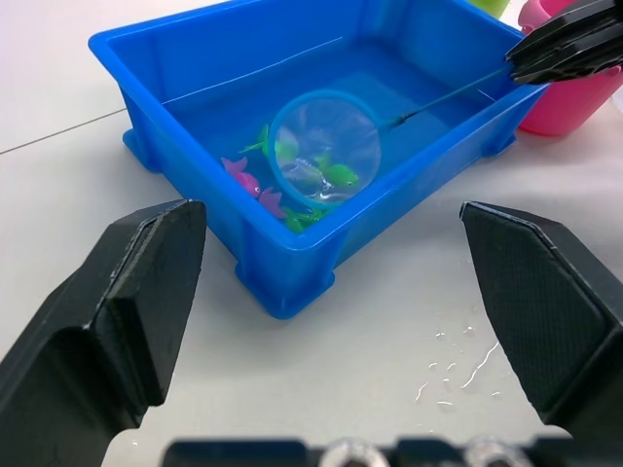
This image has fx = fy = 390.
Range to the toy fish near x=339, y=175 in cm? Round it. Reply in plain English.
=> The camera sees the toy fish near x=339, y=175 at a depth of 26 cm.
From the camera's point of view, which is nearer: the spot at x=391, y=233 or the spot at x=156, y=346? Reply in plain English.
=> Of the spot at x=156, y=346 and the spot at x=391, y=233, the one nearer the lens is the spot at x=156, y=346.
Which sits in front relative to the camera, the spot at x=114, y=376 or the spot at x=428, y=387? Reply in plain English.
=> Of the spot at x=114, y=376 and the spot at x=428, y=387, the camera is closer to the spot at x=114, y=376.
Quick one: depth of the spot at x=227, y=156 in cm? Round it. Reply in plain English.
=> Along the camera's viewing axis, the spot at x=227, y=156 is 27 cm out.
